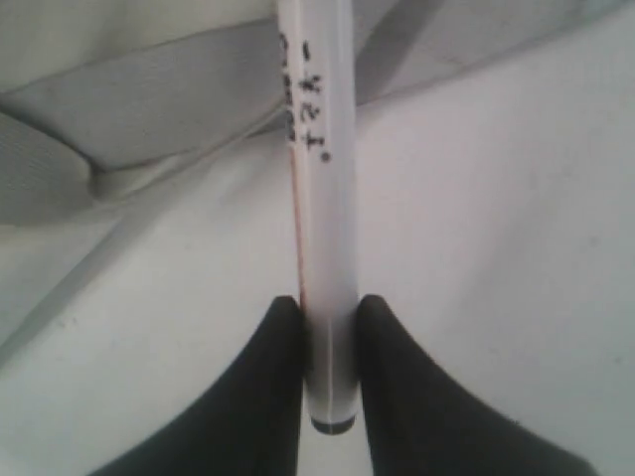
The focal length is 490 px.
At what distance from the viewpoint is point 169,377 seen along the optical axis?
0.23 m

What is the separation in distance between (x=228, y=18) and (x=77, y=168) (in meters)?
0.08

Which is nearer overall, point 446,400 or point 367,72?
point 446,400

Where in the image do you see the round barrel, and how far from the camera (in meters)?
(322,198), 0.108 meters

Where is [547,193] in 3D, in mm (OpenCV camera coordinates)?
(83, -16, 177)

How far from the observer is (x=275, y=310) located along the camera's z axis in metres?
0.11

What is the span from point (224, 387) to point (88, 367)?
18.5 cm

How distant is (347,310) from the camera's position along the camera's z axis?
0.375 feet

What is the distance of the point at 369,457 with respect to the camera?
8.21 inches

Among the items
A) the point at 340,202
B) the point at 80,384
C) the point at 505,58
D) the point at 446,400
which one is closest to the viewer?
the point at 446,400

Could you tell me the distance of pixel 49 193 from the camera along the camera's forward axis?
201 mm

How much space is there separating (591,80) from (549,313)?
0.08 metres

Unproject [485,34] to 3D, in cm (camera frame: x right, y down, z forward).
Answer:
(5.9, -7.2, 17.1)

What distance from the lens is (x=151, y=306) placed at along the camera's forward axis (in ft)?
0.74

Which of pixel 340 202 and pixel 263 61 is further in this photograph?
pixel 263 61

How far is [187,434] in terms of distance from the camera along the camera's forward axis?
6.9 cm

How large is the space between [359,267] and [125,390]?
12.8 cm

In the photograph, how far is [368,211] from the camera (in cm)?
19.5
